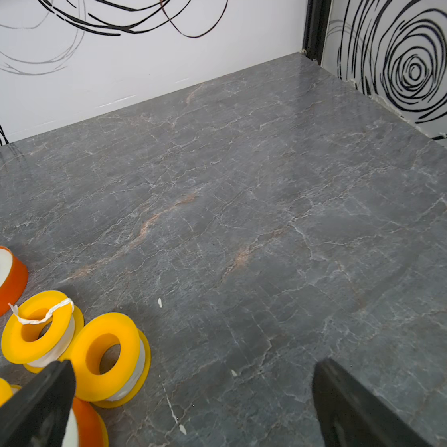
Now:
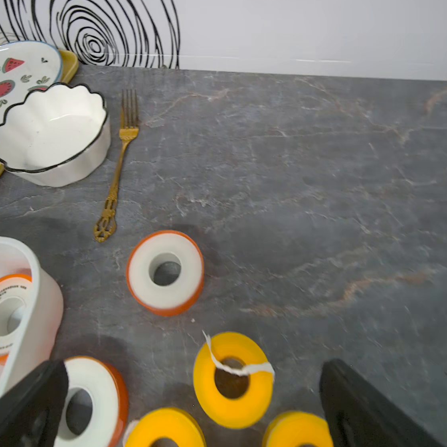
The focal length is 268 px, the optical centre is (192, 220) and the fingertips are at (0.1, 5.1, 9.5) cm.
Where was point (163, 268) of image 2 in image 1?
out of view
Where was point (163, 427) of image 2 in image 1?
out of view
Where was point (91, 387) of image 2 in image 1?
out of view
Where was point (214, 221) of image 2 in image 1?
[36, 232]
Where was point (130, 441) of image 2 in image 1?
out of view
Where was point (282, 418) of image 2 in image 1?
[83, 329]
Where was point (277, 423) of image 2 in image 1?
[78, 335]
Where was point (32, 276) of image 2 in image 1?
out of view
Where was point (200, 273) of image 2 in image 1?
[11, 266]
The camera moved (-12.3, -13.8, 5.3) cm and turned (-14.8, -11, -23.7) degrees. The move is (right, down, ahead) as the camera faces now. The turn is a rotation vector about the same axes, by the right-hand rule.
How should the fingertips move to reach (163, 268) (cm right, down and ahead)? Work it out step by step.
Match in image 1: out of view, so can't triangulate
Depth by eye ≈ 27.1 cm
Right of the camera ≈ -2.9 cm
Down from the camera ≈ 4.5 cm
Offset = (right, down, depth) − fingertips = (-2.9, 4.5, 27.1) − (0.1, 5.1, 9.5) = (-3.0, -0.6, 17.6) cm
Between the fingers? no
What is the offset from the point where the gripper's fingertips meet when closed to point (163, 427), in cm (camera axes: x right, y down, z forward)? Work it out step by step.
Match in image 1: out of view, so can't triangulate
Depth by eye ≈ 19.0 cm
Right of the camera ≈ -2.0 cm
Down from the camera ≈ 13.7 cm
Offset = (right, down, depth) − fingertips = (-2.0, 13.7, 19.0) − (0.1, 5.1, 9.5) = (-2.1, 8.6, 9.5) cm
Between the fingers? no
